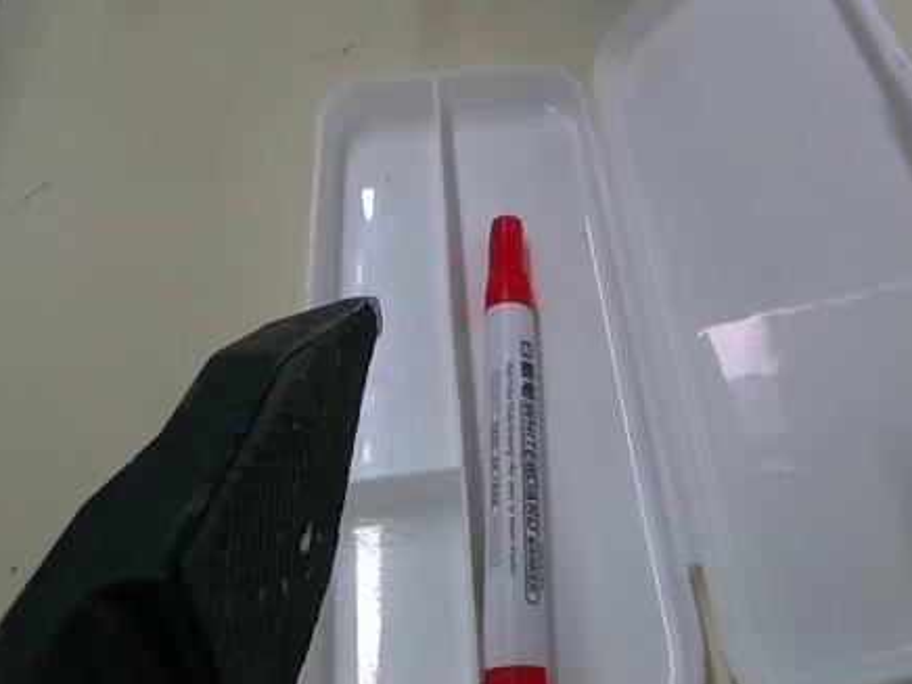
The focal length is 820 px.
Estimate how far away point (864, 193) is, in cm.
18.6
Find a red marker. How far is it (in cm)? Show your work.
Position in the image: (517, 572)
Edge pixels: (488, 463), (540, 463)
Size in the image = 540 − 488 = 52 px
Physical size ≈ 1.3 cm
Depth = focal length × physical size ÷ size in the image = 820 × 1.3 ÷ 52 = 20.5 cm
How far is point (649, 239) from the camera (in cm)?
24.4
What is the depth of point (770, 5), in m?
0.226
